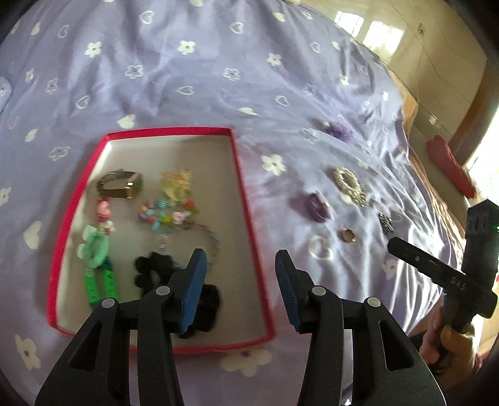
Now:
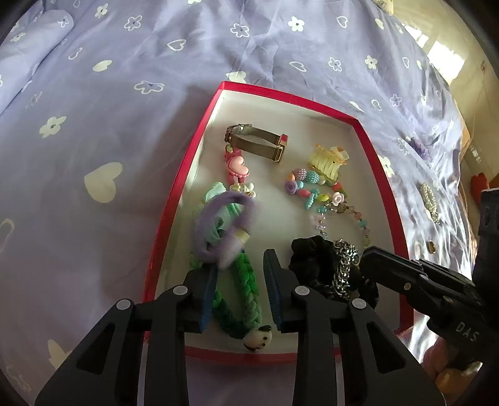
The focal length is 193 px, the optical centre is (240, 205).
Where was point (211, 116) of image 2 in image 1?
[94, 171]
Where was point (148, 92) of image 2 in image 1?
[57, 159]
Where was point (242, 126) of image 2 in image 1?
[113, 173]
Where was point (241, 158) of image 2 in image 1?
[105, 202]
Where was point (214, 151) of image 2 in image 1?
[93, 199]
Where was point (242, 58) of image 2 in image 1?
[133, 101]
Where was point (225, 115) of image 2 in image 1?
[107, 164]
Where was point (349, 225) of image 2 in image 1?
[196, 239]
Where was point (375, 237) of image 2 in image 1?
[230, 245]
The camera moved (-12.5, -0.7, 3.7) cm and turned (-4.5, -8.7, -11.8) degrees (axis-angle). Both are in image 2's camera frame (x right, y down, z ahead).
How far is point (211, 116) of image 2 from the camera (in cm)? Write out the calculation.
Match in image 1: (94, 171)
Lens distortion: too large to triangulate
Depth ~ 19.5 cm
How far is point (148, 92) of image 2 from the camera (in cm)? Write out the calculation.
Match in image 1: (57, 159)
Lens distortion: too large to triangulate
Depth ~ 19.3 cm
